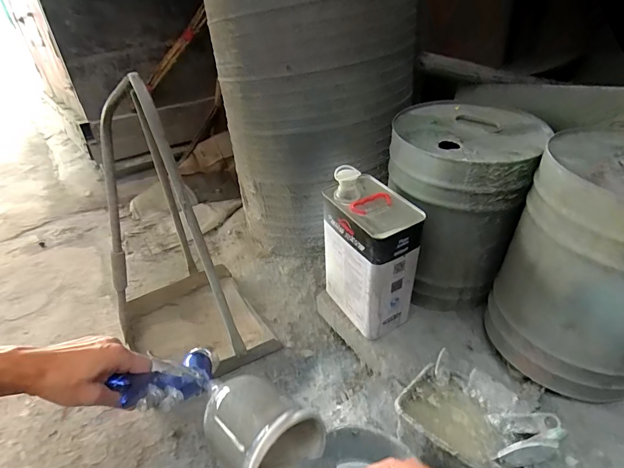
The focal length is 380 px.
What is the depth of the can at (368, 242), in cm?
69.6
